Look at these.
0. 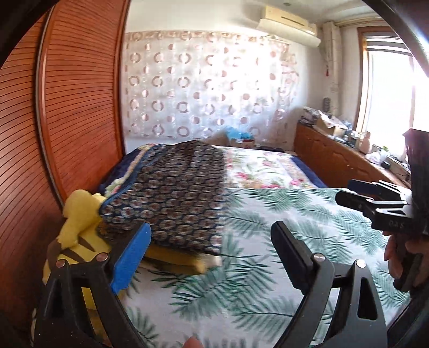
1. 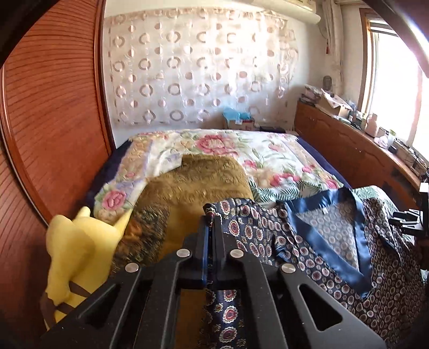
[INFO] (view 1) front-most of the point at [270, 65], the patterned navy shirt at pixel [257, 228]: patterned navy shirt at pixel [257, 228]
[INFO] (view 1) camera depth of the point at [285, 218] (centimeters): 23.4
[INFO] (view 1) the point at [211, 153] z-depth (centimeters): 95.3
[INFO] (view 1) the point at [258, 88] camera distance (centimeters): 161.6
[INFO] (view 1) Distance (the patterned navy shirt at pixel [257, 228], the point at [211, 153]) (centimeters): 79.3
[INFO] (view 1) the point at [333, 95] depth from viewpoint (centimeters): 138.0
